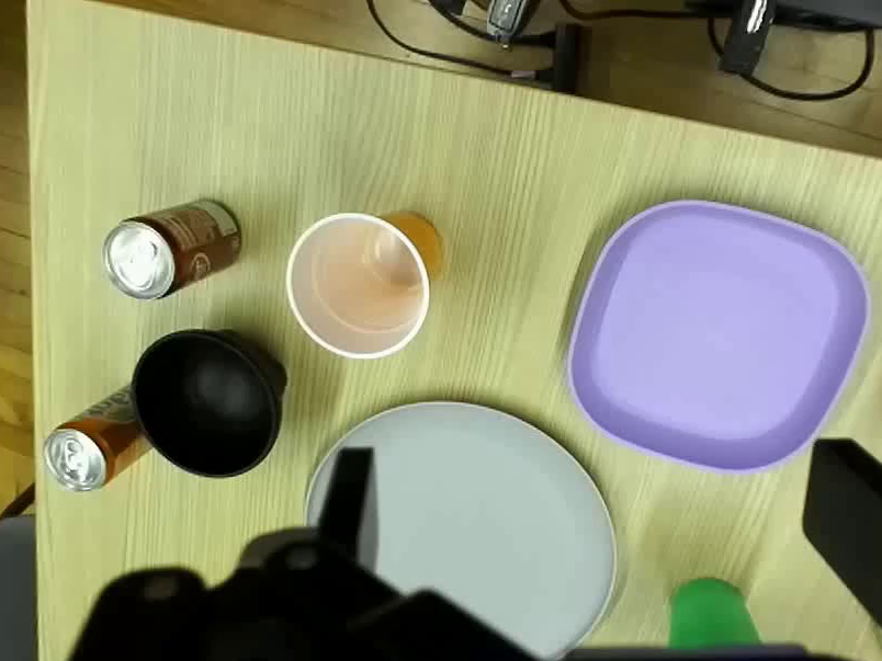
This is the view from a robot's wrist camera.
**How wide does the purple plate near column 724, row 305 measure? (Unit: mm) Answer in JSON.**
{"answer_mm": 185}

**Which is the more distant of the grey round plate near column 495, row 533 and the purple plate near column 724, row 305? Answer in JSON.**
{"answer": "grey round plate"}

